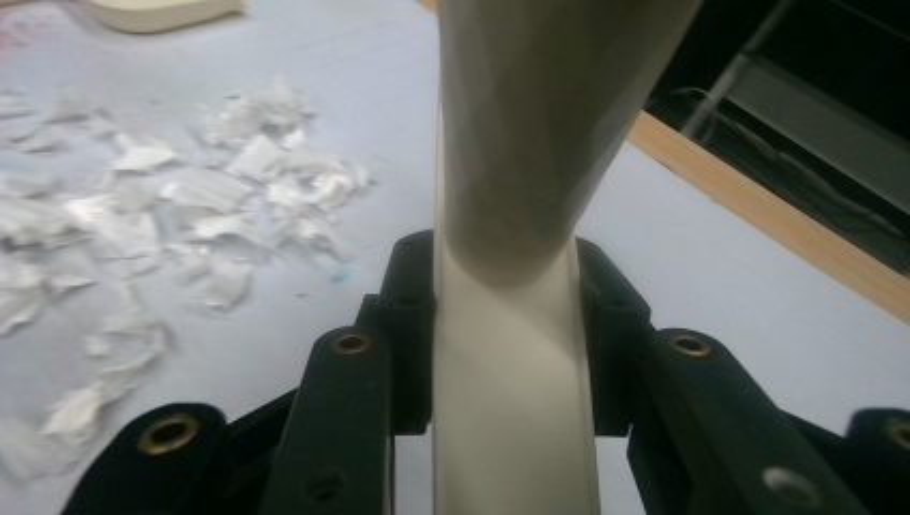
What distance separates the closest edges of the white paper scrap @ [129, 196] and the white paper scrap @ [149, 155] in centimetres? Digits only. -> 1.1
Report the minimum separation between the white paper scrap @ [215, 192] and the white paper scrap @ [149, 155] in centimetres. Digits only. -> 1.7
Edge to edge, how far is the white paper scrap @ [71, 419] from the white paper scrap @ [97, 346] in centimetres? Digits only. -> 1.4
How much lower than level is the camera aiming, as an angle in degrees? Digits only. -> 51
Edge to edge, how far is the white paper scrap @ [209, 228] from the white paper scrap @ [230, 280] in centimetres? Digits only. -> 1.4
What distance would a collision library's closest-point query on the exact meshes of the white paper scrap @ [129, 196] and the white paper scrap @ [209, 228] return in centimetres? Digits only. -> 2.5
